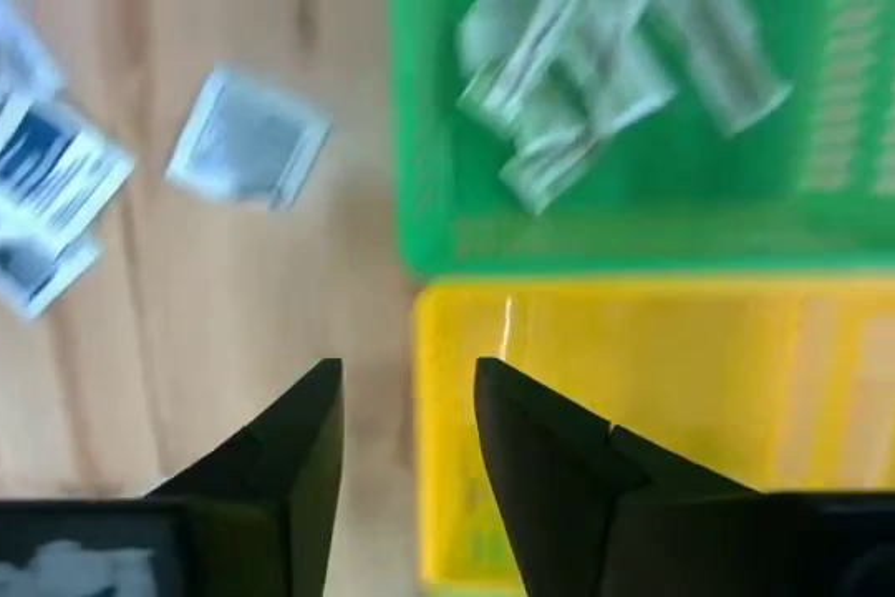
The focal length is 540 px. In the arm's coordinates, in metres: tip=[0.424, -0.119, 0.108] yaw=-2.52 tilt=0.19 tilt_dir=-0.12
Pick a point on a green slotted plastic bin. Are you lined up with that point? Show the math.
Green slotted plastic bin: at (776, 198)
Going straight down, the gripper lands at: (437, 280)
Offset right in the picture ≈ 0.121 m
Offset up in the picture ≈ 0.034 m
Picture right, in the arm's axes = (cos(yaw), sin(yaw)) = (cos(-2.52), sin(-2.52)) = (-0.813, -0.582)
Picture up, in the arm's axes = (-sin(yaw), cos(yaw)) = (0.582, -0.813)
Move = offset right · picture right + offset up · picture up = 0.121 · (-0.813, -0.582) + 0.034 · (0.582, -0.813) = (-0.079, -0.098) m
Target = tip + move = (0.424, -0.119) + (-0.079, -0.098) = (0.345, -0.217) m
Length of the move = √((-0.079)² + (-0.098)²) = 0.126 m
Lined up (within 0.02 m)? 0.126 ≥ 0.02, so no
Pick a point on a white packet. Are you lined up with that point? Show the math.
White packet: at (252, 135)
Going straight down, the gripper lands at: (437, 280)
Offset right in the picture ≈ -0.073 m
Offset up in the picture ≈ 0.057 m
Picture right, in the arm's axes = (cos(yaw), sin(yaw)) = (cos(-2.52), sin(-2.52)) = (-0.813, -0.582)
Picture up, in the arm's axes = (-sin(yaw), cos(yaw)) = (0.582, -0.813)
Move = offset right · picture right + offset up · picture up = -0.073 · (-0.813, -0.582) + 0.057 · (0.582, -0.813) = (0.093, -0.004) m
Target = tip + move = (0.424, -0.119) + (0.093, -0.004) = (0.517, -0.123) m
Length of the move = √(0.093² + (-0.004)²) = 0.093 m
Lined up (within 0.02 m)? 0.093 ≥ 0.02, so no
